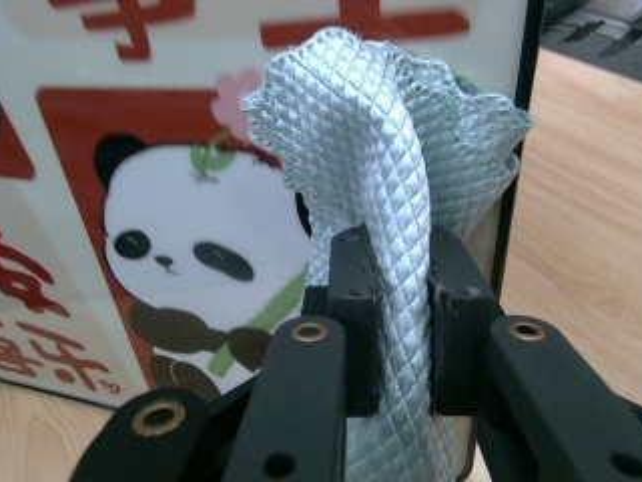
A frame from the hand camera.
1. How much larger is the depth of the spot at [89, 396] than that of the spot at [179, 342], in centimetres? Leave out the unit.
5.8
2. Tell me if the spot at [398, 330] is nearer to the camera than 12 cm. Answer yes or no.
Yes
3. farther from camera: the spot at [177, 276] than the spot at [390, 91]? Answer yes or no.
Yes
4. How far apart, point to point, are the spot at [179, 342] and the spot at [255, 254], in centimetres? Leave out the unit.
7.0
